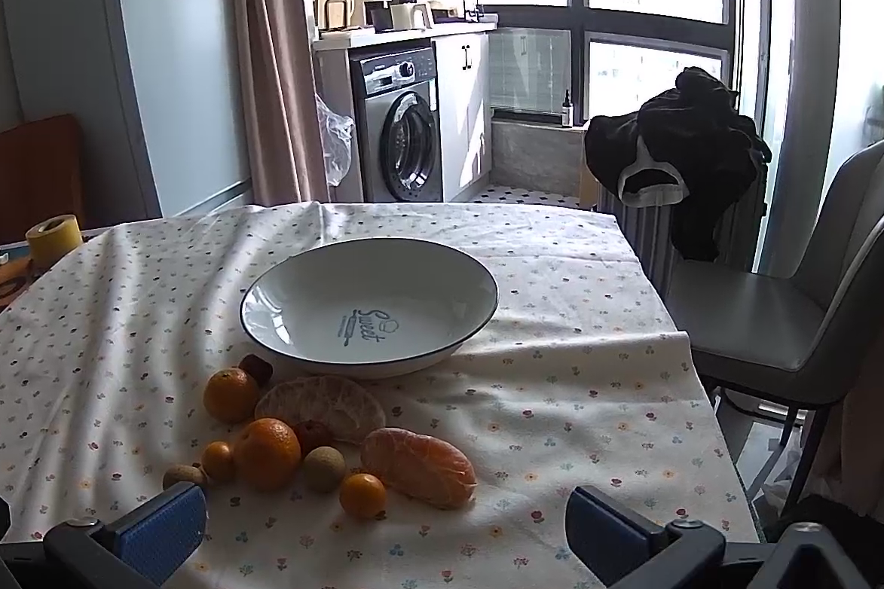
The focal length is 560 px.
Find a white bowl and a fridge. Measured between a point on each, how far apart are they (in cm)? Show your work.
White bowl: pixel (377, 306), depth: about 49.5 cm
Fridge: pixel (117, 0), depth: about 91.7 cm
Offset in the image plane: about 89.4 cm
Depth offset = 91.7 - 49.5 = 42.2 cm
Total distance = sqrt(offset in the image plane^2 + depth offset^2) = sqrt(89.4^2 + 42.2^2) = 98.9 cm
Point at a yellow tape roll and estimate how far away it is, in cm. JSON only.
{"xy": [59, 235], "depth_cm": 67.1}
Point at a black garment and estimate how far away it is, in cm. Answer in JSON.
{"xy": [691, 126], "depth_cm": 107.6}
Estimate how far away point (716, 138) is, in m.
1.041
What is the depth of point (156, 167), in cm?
115.1
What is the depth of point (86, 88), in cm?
108.5
